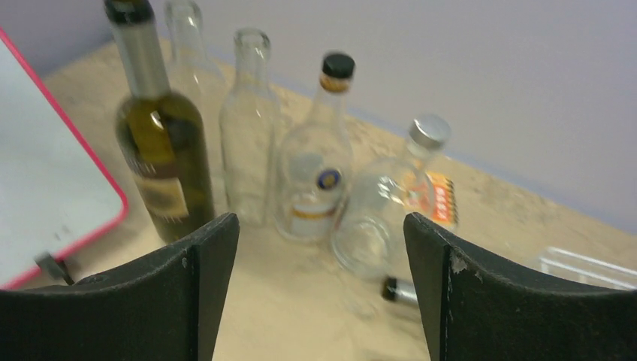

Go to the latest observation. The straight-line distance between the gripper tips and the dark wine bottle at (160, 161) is 20 centimeters.
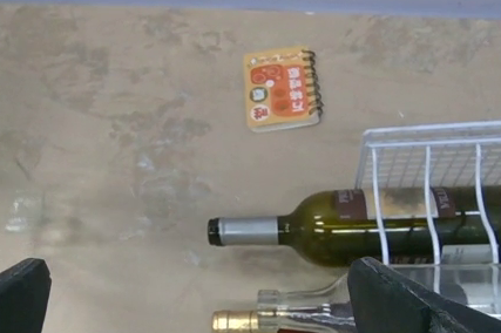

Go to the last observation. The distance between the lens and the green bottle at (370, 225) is 45 centimeters.
